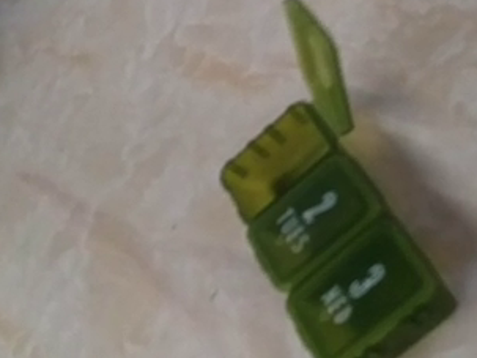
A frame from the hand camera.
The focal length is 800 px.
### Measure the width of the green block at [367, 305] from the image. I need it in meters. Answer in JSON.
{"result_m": 0.041}

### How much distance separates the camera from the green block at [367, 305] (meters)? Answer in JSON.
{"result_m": 0.215}

